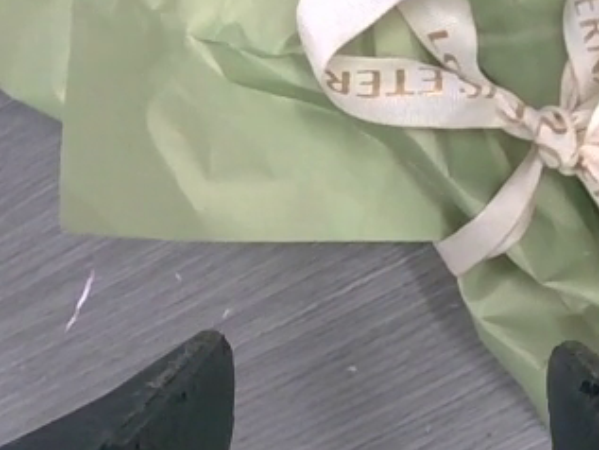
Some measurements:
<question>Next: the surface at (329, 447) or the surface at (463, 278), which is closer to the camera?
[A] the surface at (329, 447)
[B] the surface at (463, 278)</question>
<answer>[B]</answer>
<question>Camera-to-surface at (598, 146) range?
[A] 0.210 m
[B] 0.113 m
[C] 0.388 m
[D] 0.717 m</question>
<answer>[A]</answer>
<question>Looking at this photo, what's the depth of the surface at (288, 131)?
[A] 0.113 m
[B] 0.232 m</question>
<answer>[B]</answer>
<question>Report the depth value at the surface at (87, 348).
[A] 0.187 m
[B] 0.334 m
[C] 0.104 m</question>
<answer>[B]</answer>
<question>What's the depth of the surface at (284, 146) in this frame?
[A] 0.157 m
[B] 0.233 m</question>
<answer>[B]</answer>
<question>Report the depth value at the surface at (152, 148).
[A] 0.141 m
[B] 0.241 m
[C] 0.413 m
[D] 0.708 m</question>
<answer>[B]</answer>
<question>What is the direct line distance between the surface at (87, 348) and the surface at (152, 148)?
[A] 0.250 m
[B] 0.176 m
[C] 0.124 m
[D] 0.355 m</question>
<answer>[C]</answer>
